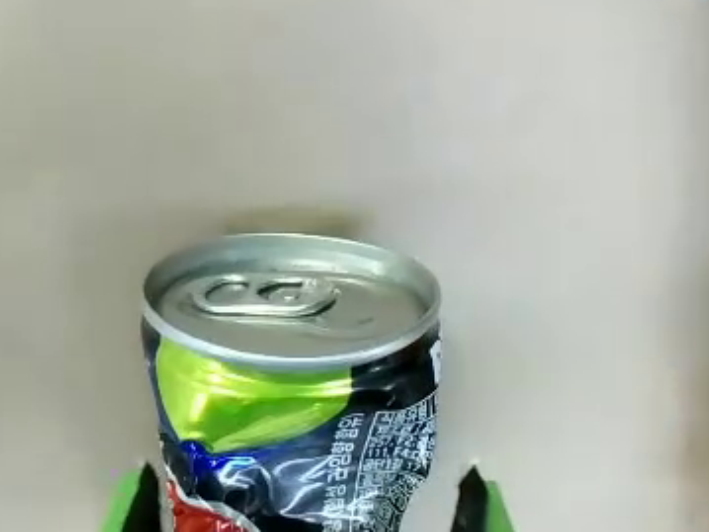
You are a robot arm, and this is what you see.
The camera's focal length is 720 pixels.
depth check: point (350, 378) vs point (380, 56), which is farther
[A] point (380, 56) [B] point (350, 378)
Answer: [A] point (380, 56)
Quick one: depth of point (449, 32)?
[A] 7.7 centimeters [B] 13.8 centimeters
Answer: [B] 13.8 centimeters
How far apart are point (540, 18) and point (40, 335) in real space, point to point?
[A] 23.8 centimeters [B] 6.5 centimeters [C] 12.4 centimeters
Answer: [C] 12.4 centimeters
I'd like the distance from the camera to point (40, 335).
[A] 23.8 centimeters [B] 39.8 centimeters [C] 14.2 centimeters
Answer: [C] 14.2 centimeters
What's the distance from my viewpoint to point (22, 262)?
[A] 7.8 centimeters [B] 13.5 centimeters
Answer: [B] 13.5 centimeters
If you stretched a string from point (415, 273) straight to point (350, 378), how long would it be?
[A] 2.9 centimeters [B] 0.5 centimeters [C] 0.8 centimeters [D] 1.6 centimeters
Answer: [A] 2.9 centimeters
Looking at this photo, what's the depth of point (415, 273)?
[A] 24.0 centimeters [B] 12.5 centimeters [C] 88.3 centimeters [D] 46.0 centimeters
Answer: [B] 12.5 centimeters
